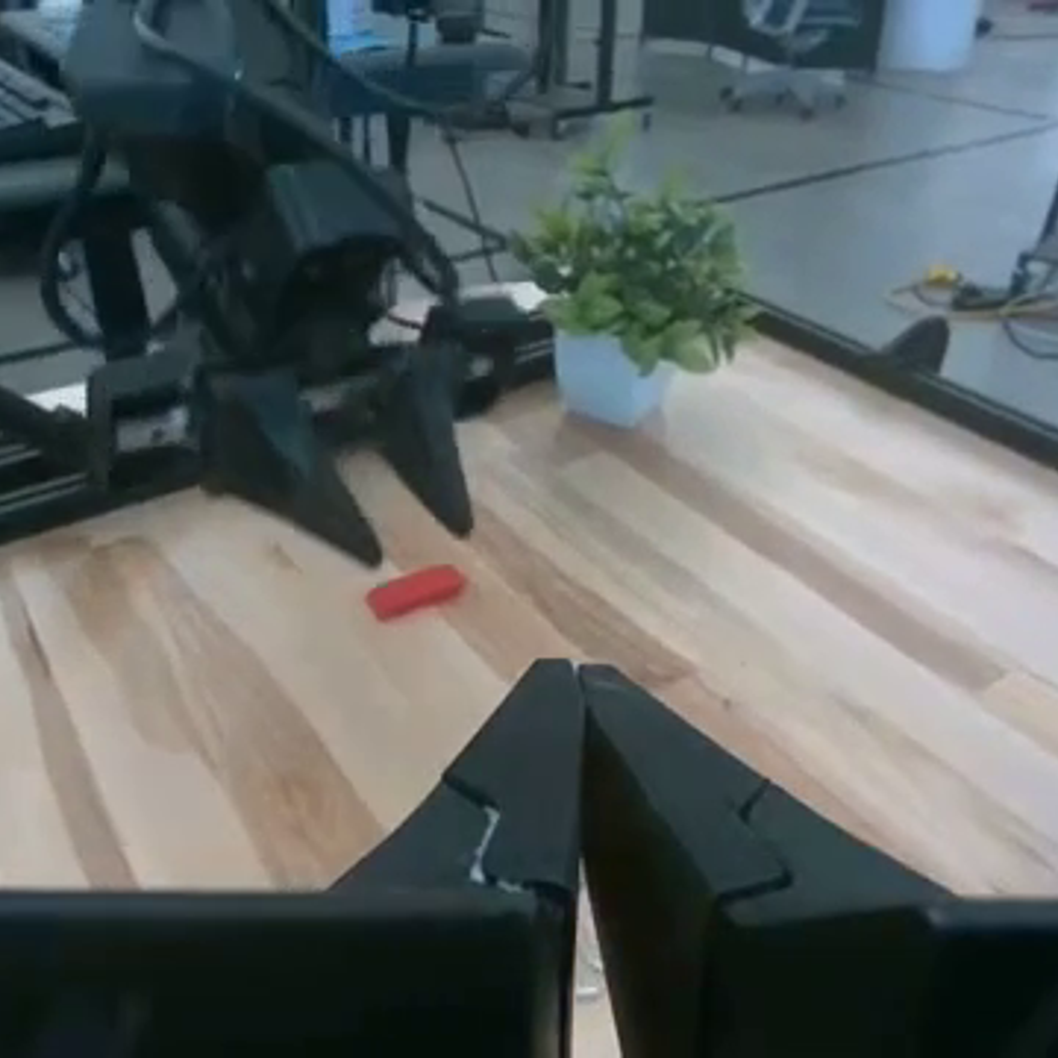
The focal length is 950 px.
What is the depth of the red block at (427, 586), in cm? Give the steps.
Real size ≈ 5.3 cm
Edge pixels: (370, 606), (464, 575)
Apparent size = √((464 − 370)² + (606 − 575)²) = 99 px
Distance from the camera = focal length × real size / apparent size = 950 × 5.3 / 99 = 50.9 cm
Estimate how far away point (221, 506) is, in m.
0.571
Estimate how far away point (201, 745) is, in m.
0.418
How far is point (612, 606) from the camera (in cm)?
49.6
